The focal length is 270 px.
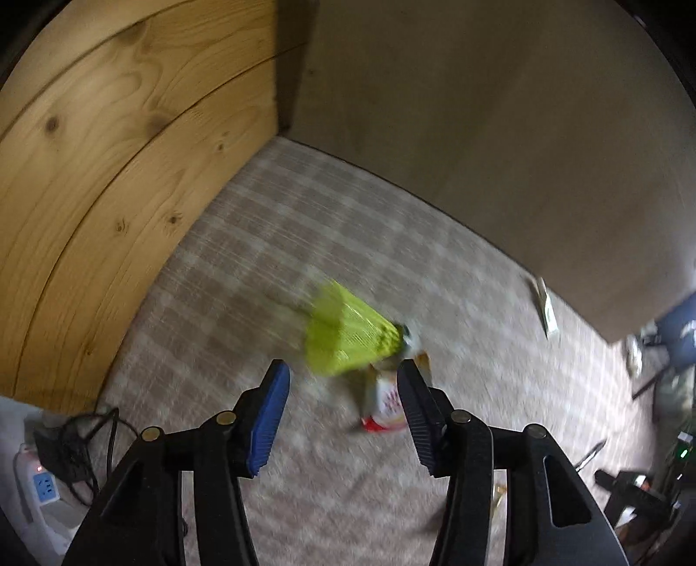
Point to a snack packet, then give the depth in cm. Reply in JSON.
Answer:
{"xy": [387, 405], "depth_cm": 17.7}

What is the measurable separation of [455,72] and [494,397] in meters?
0.269

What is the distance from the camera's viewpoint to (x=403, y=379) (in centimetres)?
10.2

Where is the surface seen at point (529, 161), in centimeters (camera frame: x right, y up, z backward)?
(14.4, 10.1, -15.5)

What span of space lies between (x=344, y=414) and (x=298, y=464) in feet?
0.172

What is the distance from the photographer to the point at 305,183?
0.238 meters

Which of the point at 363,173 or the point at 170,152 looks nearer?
the point at 170,152

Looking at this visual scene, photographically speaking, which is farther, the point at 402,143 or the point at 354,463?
the point at 402,143

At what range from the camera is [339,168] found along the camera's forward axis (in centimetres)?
25.1

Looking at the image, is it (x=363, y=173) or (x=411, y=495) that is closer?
(x=411, y=495)

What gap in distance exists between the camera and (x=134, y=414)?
14.7cm

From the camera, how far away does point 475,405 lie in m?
0.198

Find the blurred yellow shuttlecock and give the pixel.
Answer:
(348, 340)

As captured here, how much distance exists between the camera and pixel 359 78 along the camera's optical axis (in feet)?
0.561

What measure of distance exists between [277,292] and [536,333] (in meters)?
0.264

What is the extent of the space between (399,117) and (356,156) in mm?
67

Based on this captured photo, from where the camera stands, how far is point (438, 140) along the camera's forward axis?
0.188 meters

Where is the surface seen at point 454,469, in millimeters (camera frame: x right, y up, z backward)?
(29, -47, -55)

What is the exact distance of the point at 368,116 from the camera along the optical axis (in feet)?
0.650
